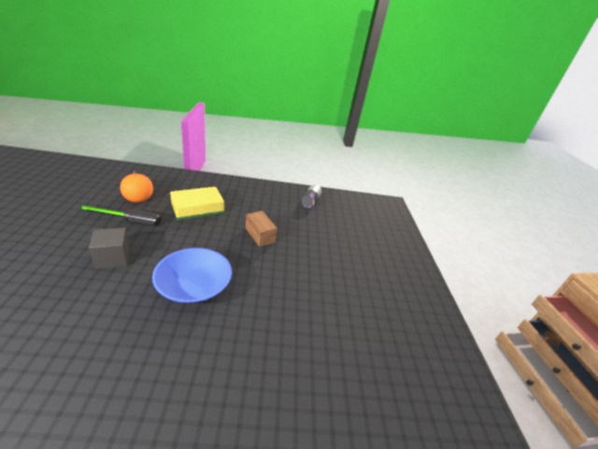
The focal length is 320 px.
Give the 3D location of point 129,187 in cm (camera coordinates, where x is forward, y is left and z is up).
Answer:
(65.2, 34.4, 7.5)

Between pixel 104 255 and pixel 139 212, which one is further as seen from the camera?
pixel 139 212

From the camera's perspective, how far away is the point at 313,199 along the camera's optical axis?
75.3 cm

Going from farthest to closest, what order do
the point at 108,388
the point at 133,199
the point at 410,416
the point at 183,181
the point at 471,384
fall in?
the point at 183,181, the point at 133,199, the point at 471,384, the point at 410,416, the point at 108,388

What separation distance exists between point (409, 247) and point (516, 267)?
2.10 m

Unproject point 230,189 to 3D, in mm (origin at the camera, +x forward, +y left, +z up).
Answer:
(787, 168, 86)

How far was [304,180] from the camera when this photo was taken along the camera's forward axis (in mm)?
2929

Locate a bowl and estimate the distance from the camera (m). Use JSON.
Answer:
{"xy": [192, 275], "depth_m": 0.538}

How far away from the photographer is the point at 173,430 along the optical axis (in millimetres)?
355

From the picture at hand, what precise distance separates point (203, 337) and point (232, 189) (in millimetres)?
416

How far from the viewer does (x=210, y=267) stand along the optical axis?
552 millimetres

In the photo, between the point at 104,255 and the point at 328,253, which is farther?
the point at 328,253

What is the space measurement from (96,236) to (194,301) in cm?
20.6

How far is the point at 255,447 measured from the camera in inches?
13.92

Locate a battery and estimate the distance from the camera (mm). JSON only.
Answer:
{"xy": [311, 195], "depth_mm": 754}

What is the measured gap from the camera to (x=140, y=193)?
0.66 m

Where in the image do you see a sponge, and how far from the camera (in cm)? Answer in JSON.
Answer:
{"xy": [196, 203], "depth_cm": 66.1}

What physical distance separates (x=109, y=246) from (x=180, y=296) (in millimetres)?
139

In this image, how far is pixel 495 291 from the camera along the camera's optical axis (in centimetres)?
206.5

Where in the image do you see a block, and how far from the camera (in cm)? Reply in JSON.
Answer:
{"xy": [261, 228], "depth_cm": 61.7}

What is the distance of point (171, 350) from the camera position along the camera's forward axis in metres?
0.43
